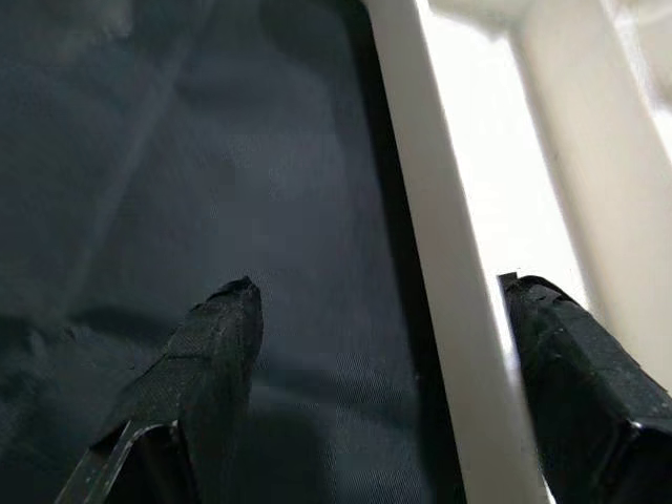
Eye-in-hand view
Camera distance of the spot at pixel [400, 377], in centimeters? 15.0 cm
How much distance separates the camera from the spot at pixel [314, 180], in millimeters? 174 mm
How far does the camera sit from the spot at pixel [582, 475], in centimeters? 6.8 cm
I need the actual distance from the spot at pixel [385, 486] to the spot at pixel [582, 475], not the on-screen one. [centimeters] 8.1 cm
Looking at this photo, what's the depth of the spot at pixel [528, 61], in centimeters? 22.3 cm
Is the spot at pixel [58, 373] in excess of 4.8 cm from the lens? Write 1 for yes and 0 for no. 1
